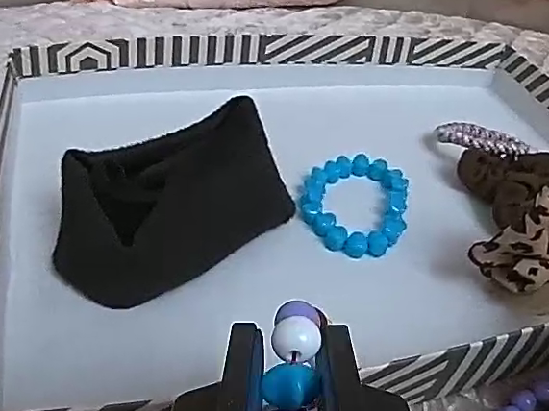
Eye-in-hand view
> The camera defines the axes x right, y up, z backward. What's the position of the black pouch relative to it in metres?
(-0.040, 0.002, -0.203)
